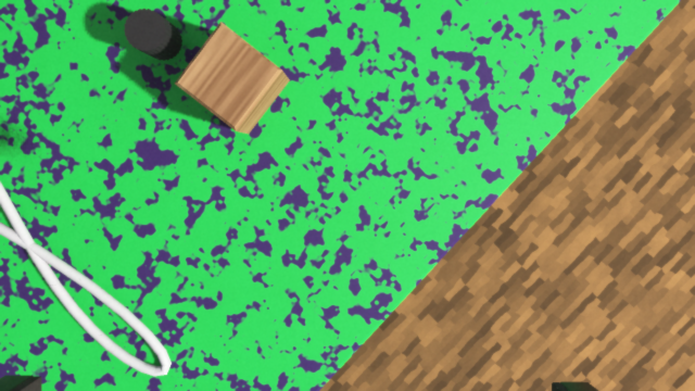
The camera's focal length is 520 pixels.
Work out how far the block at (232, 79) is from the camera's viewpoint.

roughly 24.6 centimetres

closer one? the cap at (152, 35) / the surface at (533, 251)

the cap at (152, 35)

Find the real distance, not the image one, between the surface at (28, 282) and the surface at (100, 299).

roughly 4.3 centimetres

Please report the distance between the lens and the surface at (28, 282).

roughly 29.0 centimetres

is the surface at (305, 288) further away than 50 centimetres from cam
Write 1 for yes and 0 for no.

0

